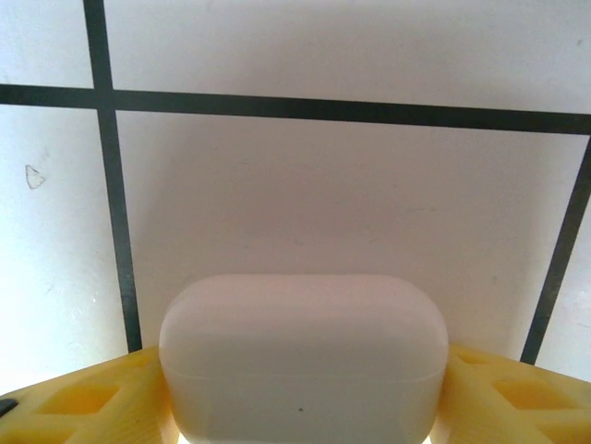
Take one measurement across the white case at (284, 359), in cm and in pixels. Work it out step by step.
Real size ≈ 5.8 cm
Edges: (160, 359), (447, 359)
Size in the image = 447 - 160 = 287 px
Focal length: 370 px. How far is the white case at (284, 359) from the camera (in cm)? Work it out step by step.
Depth = focal length * real size / size in the image = 370 * 5.8 / 287 = 7.5 cm
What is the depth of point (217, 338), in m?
0.07
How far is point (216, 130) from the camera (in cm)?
7.4
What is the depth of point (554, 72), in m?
0.07
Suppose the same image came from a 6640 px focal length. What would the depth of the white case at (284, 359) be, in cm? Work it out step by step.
Depth = focal length * real size / size in the image = 6640 * 5.8 / 287 = 134.2 cm
